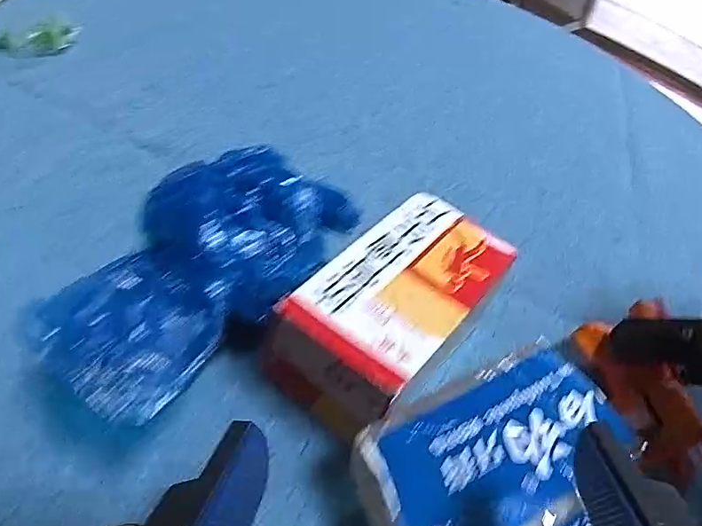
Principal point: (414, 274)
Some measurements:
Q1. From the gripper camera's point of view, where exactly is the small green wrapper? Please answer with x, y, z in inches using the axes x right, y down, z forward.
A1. (-11.9, -7.9, 12.7)

